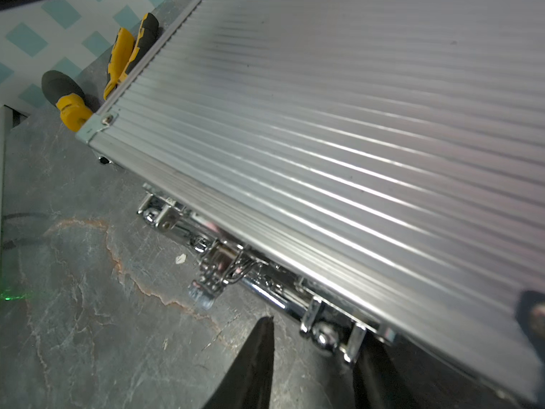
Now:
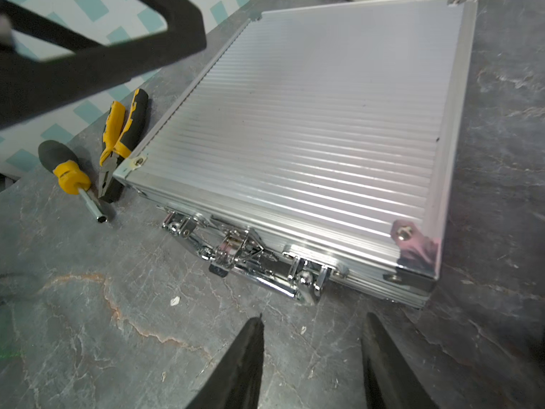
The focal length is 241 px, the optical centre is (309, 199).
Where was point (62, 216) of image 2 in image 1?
[68, 155]
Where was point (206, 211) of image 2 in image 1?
moved
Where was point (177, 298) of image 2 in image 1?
[183, 256]
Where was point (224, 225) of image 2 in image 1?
moved
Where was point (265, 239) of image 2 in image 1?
moved
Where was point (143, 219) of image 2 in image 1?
hidden
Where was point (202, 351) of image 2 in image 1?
[209, 321]
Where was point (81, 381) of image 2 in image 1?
[81, 335]
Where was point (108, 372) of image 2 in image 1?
[108, 330]
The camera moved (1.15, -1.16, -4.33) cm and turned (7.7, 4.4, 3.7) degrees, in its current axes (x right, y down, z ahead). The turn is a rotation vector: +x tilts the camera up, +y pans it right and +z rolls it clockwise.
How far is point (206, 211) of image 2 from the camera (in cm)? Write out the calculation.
In image 1: it moved, so can't triangulate
Depth by eye ≈ 13.0 cm
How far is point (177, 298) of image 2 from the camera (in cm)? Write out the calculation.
In image 1: (183, 256)
Lens distortion: small, but non-square pixels can throw off triangulation
Depth by eye ≈ 19.1 cm
